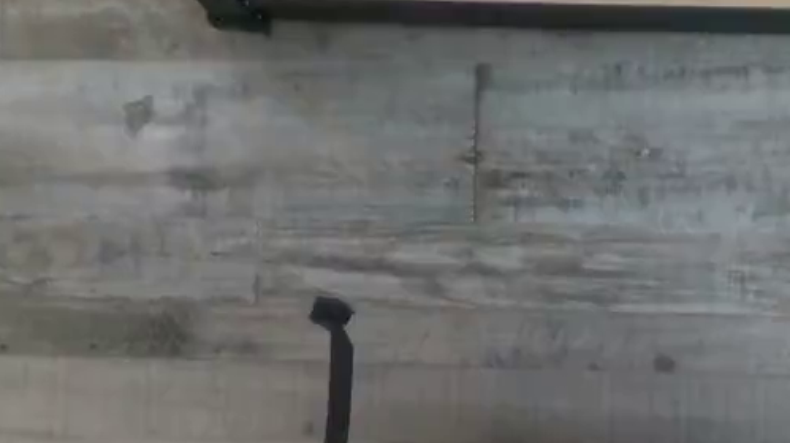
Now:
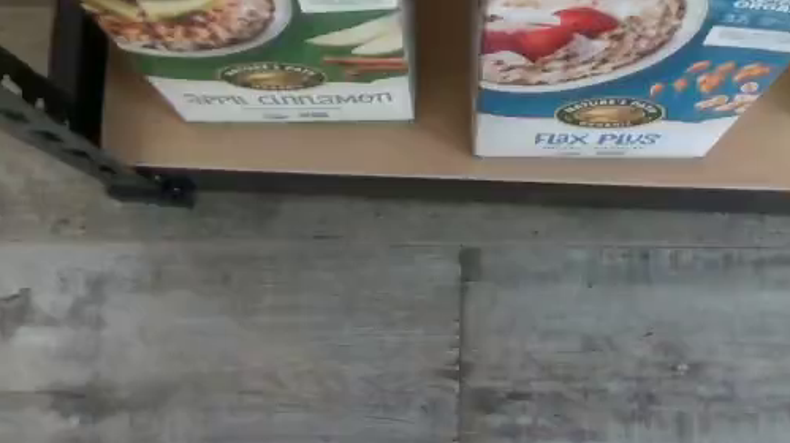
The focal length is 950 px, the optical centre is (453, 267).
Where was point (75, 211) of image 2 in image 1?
[182, 37]
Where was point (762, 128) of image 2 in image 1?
out of view
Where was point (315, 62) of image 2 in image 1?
out of view
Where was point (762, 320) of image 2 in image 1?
[707, 116]
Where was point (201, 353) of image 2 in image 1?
[281, 144]
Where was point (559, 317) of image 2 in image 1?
[551, 115]
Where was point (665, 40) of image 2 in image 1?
out of view
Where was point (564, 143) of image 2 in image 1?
out of view
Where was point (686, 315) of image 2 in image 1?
[648, 113]
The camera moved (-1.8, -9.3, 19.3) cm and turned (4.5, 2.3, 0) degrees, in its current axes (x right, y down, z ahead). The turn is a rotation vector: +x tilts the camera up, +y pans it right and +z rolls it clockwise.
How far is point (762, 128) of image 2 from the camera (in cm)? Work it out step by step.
In image 1: out of view, so can't triangulate
Estimated depth ≈ 52.7 cm
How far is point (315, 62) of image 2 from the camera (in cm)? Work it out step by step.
In image 1: out of view, so can't triangulate
Estimated depth ≈ 42.5 cm
